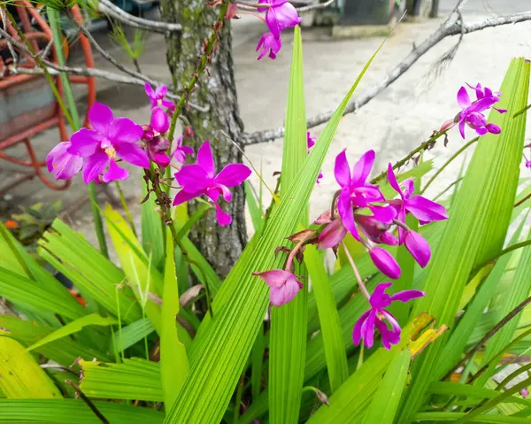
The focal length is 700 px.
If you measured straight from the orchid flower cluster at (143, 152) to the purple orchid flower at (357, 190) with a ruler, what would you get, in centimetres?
11.7 centimetres
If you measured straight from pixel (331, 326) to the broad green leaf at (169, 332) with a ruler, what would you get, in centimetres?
13.2 centimetres
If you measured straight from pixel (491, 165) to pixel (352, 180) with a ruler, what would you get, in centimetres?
20.8 centimetres
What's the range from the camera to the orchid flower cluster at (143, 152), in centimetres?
38.0 centimetres
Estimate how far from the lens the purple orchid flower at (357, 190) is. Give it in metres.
0.354 metres
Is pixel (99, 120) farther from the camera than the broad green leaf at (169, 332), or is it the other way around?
the broad green leaf at (169, 332)
